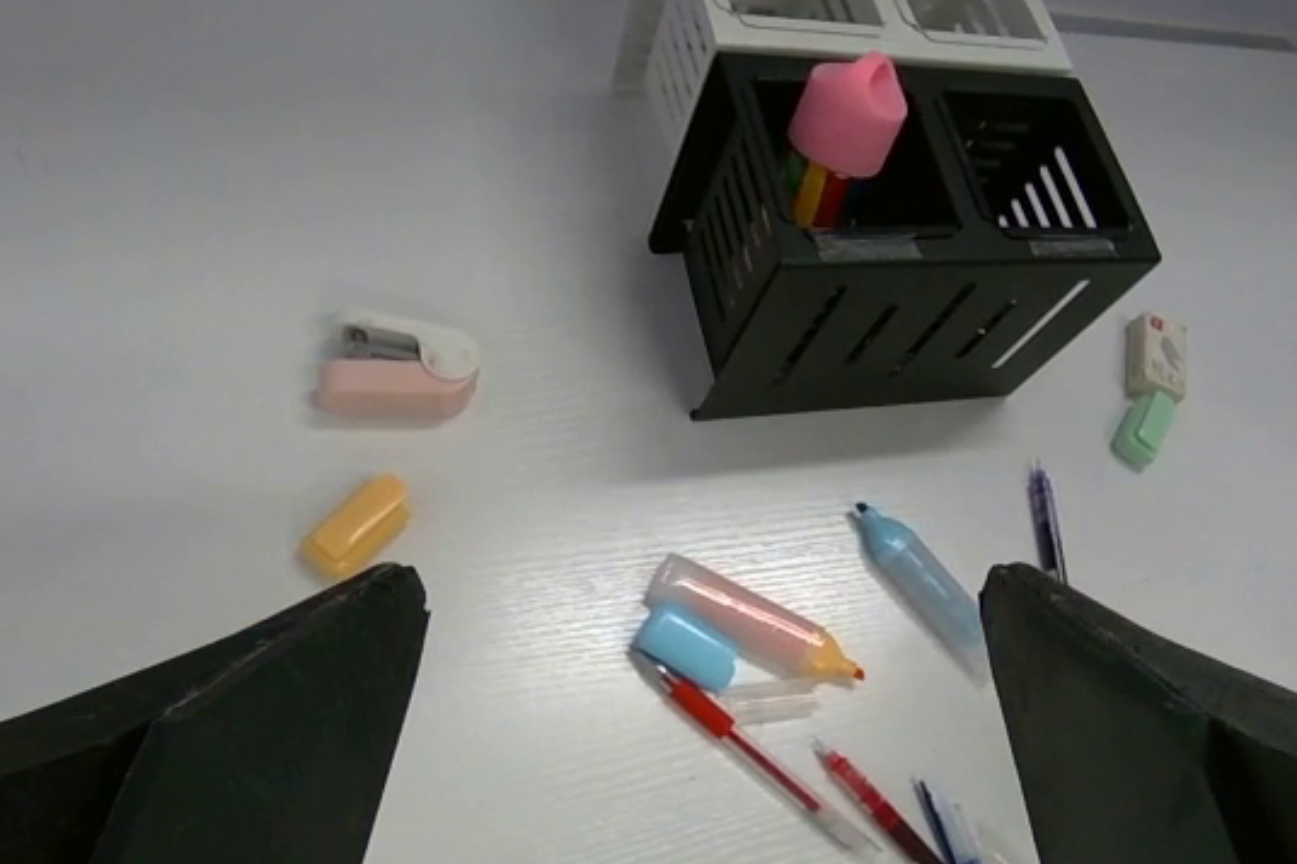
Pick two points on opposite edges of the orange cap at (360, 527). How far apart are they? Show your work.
True size: about 4.9 cm
Endpoints: (315, 573), (404, 484)
Size in pixels = sqrt((404 - 315)^2 + (573 - 484)^2) = 126 px
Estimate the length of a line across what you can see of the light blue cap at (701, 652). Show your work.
True size: about 4.4 cm
Endpoints: (645, 621), (736, 672)
Size in pixels = sqrt((736 - 645)^2 + (672 - 621)^2) = 104 px
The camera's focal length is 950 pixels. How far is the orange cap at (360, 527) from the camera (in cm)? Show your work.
Depth = focal length * true size / size in pixels = 950 * 4.9 / 126 = 36.9 cm
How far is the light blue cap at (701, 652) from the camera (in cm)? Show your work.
Depth = focal length * true size / size in pixels = 950 * 4.4 / 104 = 40.2 cm
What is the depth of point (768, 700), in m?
0.41
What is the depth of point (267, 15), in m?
0.48
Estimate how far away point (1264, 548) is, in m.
0.54
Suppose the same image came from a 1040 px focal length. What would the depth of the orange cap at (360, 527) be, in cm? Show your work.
Depth = focal length * true size / size in pixels = 1040 * 4.9 / 126 = 40.4 cm
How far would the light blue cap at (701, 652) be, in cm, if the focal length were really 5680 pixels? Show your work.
Depth = focal length * true size / size in pixels = 5680 * 4.4 / 104 = 240.3 cm
